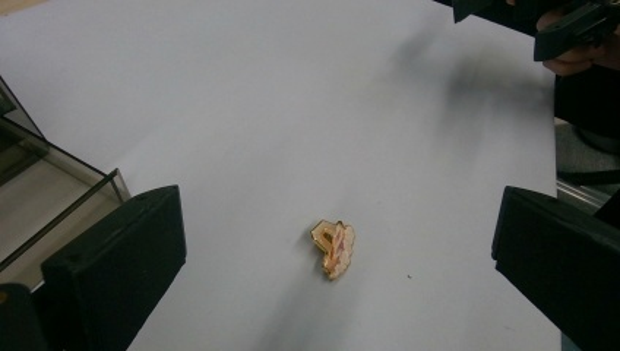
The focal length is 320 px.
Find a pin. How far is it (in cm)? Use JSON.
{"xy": [332, 236], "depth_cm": 19.7}
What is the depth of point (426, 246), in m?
0.214
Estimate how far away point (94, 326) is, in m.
0.057
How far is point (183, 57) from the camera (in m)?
0.297
